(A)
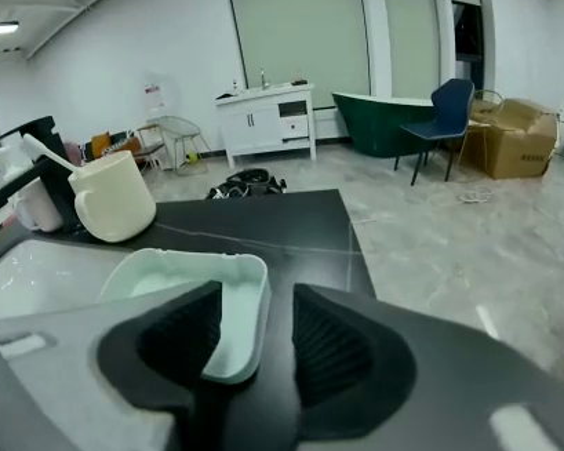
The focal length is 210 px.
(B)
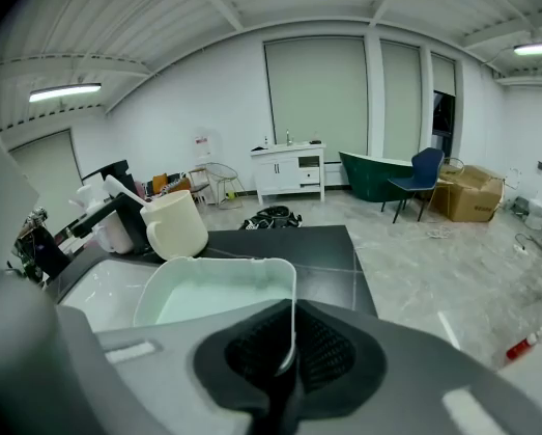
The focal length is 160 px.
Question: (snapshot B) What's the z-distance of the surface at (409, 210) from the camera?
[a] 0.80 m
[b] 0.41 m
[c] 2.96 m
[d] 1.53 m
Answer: d

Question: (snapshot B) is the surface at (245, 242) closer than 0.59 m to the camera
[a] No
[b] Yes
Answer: b

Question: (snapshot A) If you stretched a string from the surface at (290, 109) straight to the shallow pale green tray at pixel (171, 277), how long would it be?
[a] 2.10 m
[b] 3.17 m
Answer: a

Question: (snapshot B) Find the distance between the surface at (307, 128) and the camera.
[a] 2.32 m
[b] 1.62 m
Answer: a

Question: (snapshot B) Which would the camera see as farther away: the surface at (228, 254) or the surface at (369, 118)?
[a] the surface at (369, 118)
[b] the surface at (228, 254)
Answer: a

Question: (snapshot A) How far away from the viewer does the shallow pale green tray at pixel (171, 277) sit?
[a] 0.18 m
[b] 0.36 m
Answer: a

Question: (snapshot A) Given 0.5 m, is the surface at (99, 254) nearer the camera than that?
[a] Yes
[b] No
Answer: a

